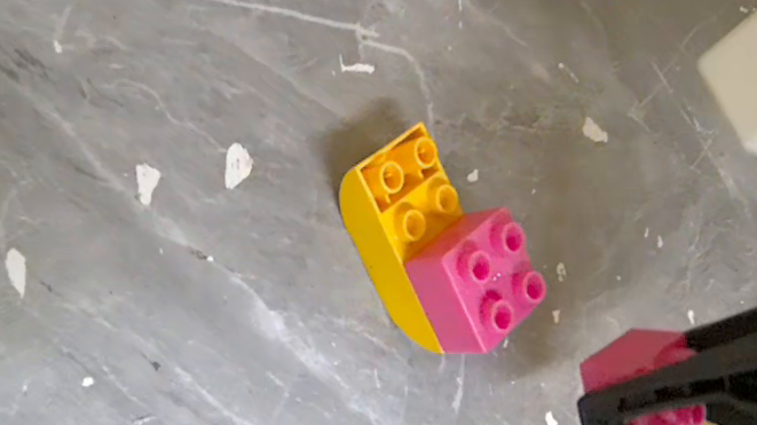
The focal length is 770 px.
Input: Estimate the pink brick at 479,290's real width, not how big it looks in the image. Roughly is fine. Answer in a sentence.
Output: Width-wise, the pink brick at 479,290 comes in at 4 cm.
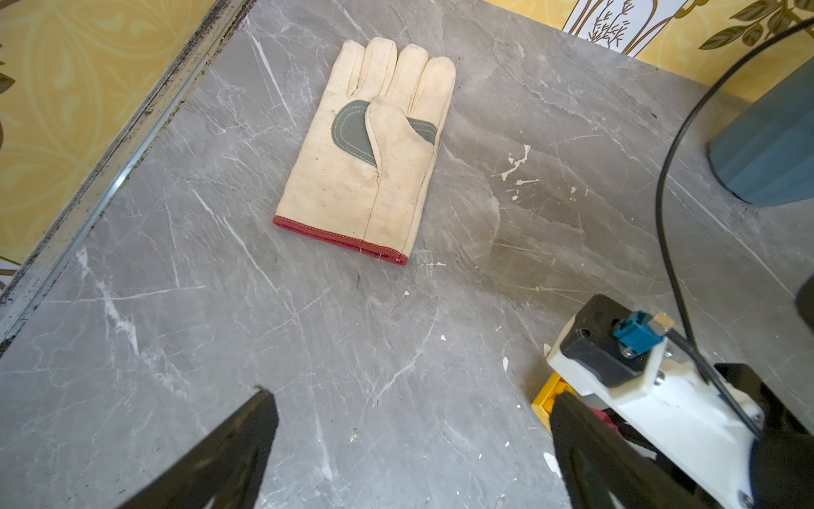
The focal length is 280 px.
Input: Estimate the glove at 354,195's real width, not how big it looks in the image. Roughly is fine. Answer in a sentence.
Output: Width-wise, the glove at 354,195 comes in at 13 cm.
